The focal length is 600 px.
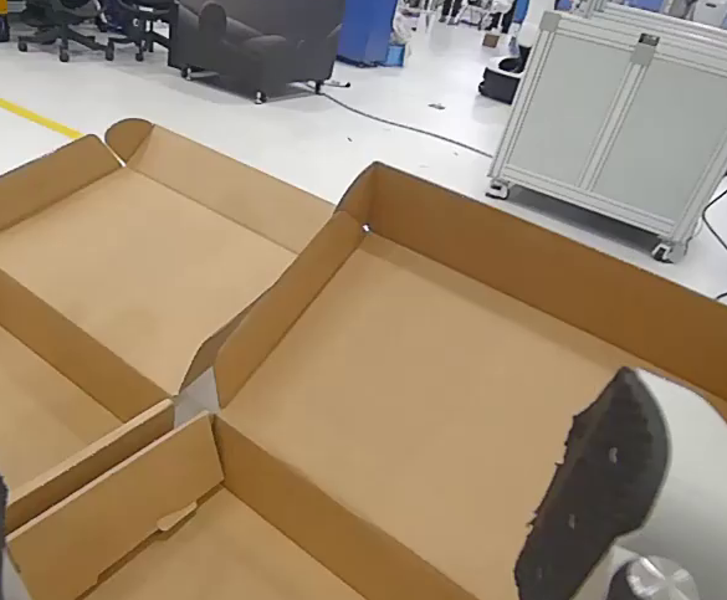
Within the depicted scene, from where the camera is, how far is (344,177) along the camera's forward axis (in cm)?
306.3

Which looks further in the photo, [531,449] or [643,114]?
[643,114]

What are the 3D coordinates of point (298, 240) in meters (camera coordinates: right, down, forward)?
(-0.068, -0.057, 0.600)

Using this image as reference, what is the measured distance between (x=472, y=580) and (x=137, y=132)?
23.38 inches

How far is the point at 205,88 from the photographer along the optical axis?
3970 mm

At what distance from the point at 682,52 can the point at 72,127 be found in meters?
2.77

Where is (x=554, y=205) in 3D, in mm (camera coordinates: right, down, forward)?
(988, -483, 3342)

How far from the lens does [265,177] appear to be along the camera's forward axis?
63.3 cm

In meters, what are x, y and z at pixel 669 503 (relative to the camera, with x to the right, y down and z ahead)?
(0.040, 0.027, 0.079)

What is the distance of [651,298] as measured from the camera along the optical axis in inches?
16.78

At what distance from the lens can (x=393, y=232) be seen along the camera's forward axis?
1.679 feet

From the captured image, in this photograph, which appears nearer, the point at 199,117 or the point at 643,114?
the point at 643,114

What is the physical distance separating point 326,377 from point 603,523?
376 mm

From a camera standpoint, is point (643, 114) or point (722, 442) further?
point (643, 114)

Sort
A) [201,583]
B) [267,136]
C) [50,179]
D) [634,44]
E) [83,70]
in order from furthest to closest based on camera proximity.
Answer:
[83,70] > [267,136] > [634,44] > [50,179] > [201,583]

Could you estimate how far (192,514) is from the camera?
44.4 centimetres

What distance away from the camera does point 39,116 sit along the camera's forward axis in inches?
114.13

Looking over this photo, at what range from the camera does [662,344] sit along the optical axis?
433mm

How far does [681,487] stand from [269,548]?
0.41 m

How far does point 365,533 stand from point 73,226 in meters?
0.43

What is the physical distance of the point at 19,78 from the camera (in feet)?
11.05

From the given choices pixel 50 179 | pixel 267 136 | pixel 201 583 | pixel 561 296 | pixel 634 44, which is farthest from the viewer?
pixel 267 136

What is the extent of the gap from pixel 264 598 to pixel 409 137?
3742mm
